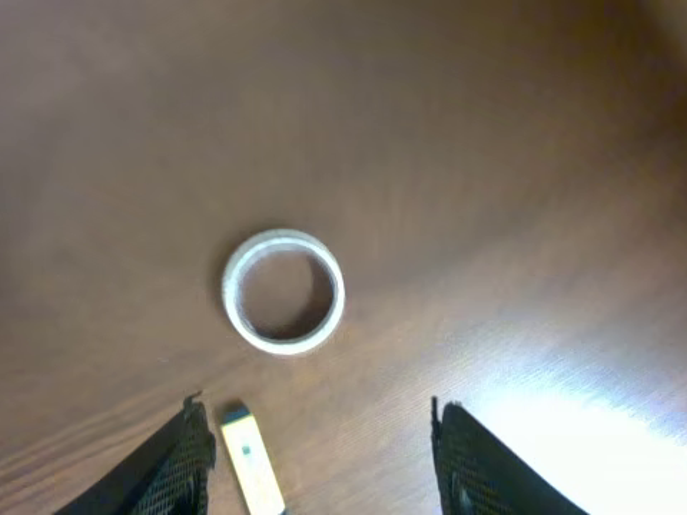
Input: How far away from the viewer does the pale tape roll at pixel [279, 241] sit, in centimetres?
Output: ~37.1cm
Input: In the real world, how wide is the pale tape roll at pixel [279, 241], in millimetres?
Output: ~93mm
